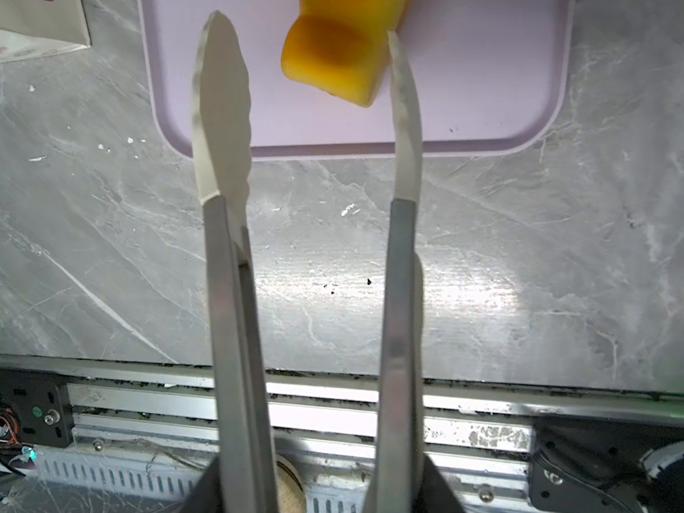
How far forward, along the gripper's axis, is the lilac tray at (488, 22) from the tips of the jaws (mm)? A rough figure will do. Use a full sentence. In the gripper's forward direction, the gap from the tips to the lilac tray at (488, 22) measures 213 millimetres.
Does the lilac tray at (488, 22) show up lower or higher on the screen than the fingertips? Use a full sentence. The lilac tray at (488, 22) is higher in the 2D image.
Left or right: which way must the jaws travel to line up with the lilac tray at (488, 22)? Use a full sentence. With respect to the fingers, the lilac tray at (488, 22) is located on the right.
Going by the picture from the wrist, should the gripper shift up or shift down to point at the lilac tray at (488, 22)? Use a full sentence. In the camera picture, the jaws need to travel toward the lilac tray at (488, 22) by going up.
